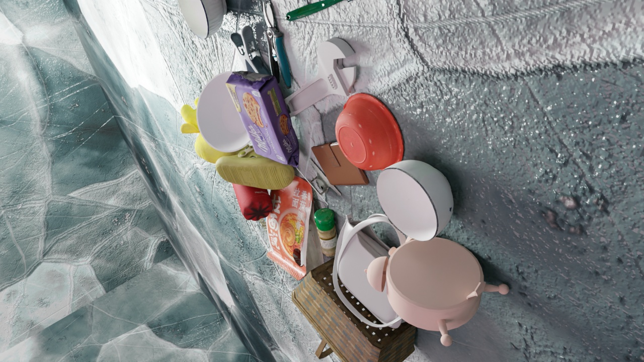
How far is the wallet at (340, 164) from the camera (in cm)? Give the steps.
Endpoints: (311, 147), (368, 183)
Physical size ≈ 12.0 cm
Apparent size = √((368 - 311)² + (183 - 147)²) = 67 px
Focal length ≈ 460 px
Depth = focal length · physical size / apparent size = 460 · 12.0 / 67 = 82.4 cm
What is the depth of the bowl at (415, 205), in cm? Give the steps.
Endpoints: (416, 160), (416, 240)
Physical size ≈ 11.0 cm
Apparent size = 240 - 160 = 80 px
Depth = focal length · physical size / apparent size = 460 · 11.0 / 80 = 63.2 cm
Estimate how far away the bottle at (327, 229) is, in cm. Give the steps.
Endpoints: (323, 208), (328, 257)
Physical size ≈ 10.5 cm
Apparent size = √((328 - 323)² + (257 - 208)²) = 49 px
Depth = focal length · physical size / apparent size = 460 · 10.5 / 49 = 98.6 cm
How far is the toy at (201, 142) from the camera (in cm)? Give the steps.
Endpoints: (182, 106), (232, 155)
Physical size ≈ 16.8 cm
Apparent size = √((232 - 182)² + (155 - 106)²) = 70 px
Depth = focal length · physical size / apparent size = 460 · 16.8 / 70 = 110.4 cm
